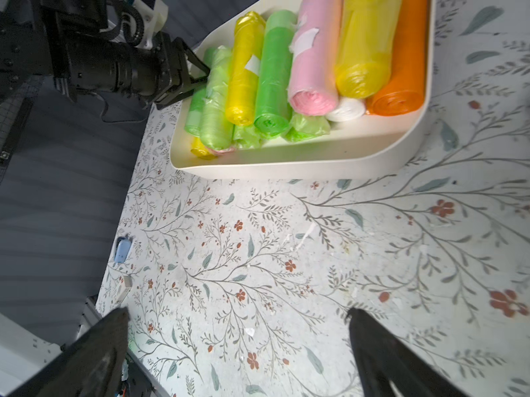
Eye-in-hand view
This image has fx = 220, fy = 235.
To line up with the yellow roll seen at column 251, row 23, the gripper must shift right.
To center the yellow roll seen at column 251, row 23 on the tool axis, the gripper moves 0.5 inches to the right and 5.9 inches up.
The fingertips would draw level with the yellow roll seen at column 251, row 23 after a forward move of 12.8 inches.
